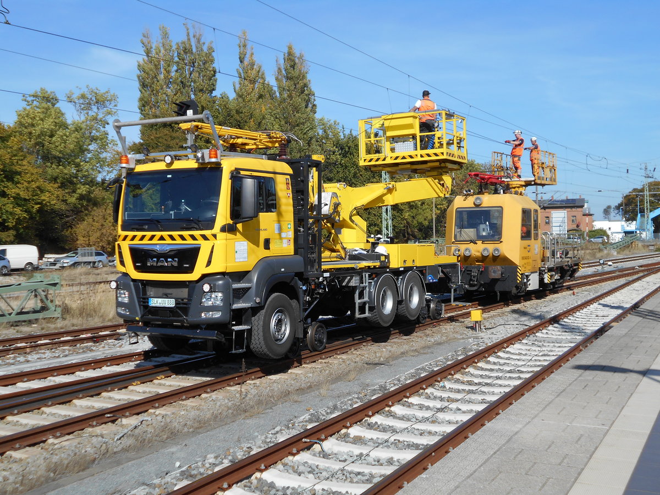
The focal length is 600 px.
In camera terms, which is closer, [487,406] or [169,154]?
[487,406]

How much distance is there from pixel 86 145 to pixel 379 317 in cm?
5009

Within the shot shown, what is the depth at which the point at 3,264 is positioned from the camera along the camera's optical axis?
3612 cm

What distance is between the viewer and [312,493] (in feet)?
16.2

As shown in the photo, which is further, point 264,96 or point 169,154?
point 264,96

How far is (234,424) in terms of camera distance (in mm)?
6996

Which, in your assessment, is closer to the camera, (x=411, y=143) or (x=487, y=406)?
(x=487, y=406)

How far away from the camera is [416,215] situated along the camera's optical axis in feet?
154

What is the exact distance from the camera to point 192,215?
27.5 feet

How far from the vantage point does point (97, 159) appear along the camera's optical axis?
177 feet

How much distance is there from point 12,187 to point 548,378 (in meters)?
38.8

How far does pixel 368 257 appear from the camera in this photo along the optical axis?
1194 cm

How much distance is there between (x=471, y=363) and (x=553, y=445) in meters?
4.02

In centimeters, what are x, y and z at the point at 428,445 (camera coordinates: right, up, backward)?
(98, -198, -604)

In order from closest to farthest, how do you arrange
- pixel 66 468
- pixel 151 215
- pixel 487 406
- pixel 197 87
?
pixel 66 468
pixel 487 406
pixel 151 215
pixel 197 87

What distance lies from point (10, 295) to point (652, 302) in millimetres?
21409

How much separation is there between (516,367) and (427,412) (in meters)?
3.22

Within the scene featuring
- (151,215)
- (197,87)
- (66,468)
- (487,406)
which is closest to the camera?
(66,468)

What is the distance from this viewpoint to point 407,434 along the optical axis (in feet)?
21.0

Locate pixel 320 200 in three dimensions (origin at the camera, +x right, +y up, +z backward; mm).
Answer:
(-166, 813, -10430)

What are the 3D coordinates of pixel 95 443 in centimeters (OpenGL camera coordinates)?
(-239, -200, -617)

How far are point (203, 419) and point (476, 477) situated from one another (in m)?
3.36

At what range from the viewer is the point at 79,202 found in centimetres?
5138
